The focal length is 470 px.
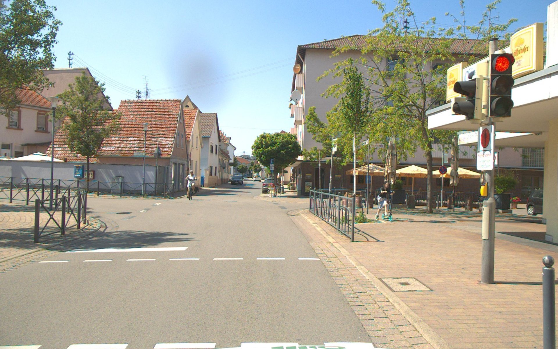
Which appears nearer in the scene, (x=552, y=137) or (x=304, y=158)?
(x=552, y=137)

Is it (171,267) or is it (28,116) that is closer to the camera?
(171,267)

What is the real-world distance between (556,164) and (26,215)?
17343mm

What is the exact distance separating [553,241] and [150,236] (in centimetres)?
967

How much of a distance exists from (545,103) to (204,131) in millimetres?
51313

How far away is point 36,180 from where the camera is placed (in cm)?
3527

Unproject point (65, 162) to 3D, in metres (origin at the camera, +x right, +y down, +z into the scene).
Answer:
(-17.75, -0.72, 38.18)

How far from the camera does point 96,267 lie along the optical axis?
7507mm

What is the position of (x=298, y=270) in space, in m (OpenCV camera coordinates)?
(0.23, 1.48, 7.38)

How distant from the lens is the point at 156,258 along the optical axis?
27.4ft

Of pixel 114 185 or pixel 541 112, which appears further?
pixel 114 185

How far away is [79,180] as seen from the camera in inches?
1356

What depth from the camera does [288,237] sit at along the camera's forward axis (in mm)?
11480

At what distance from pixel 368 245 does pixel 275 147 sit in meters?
27.4

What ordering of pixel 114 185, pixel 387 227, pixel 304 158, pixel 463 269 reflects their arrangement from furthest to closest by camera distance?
pixel 304 158 > pixel 114 185 > pixel 387 227 > pixel 463 269

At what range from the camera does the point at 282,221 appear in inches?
633

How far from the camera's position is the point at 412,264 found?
7.81 m

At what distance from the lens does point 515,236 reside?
11559 millimetres

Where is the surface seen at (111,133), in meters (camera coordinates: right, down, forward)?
(-12.93, -2.73, 35.18)

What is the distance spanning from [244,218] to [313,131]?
60.6 ft

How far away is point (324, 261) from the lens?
813cm

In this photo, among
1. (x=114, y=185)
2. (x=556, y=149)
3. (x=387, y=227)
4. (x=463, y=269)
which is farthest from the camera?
(x=114, y=185)

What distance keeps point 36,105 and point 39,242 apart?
41.0m
